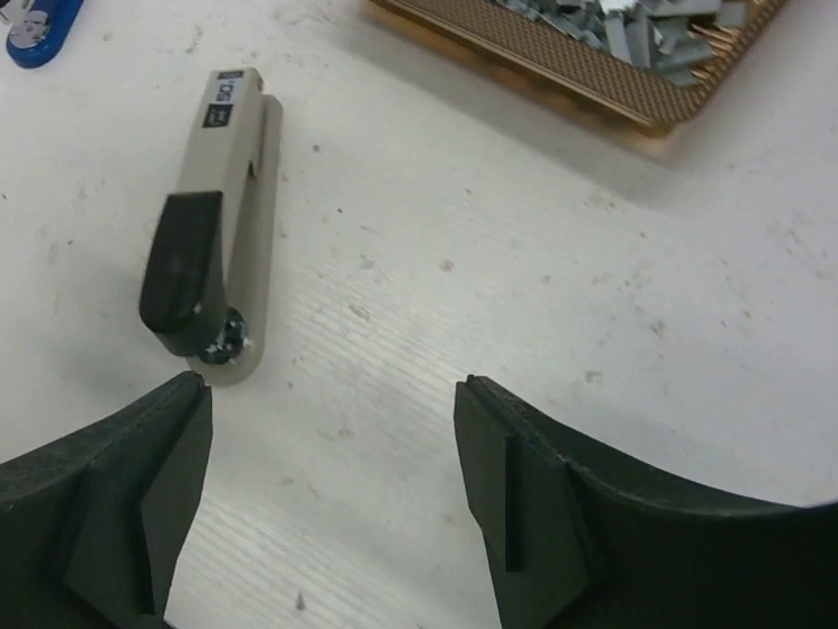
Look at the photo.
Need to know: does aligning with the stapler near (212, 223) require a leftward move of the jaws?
Yep.
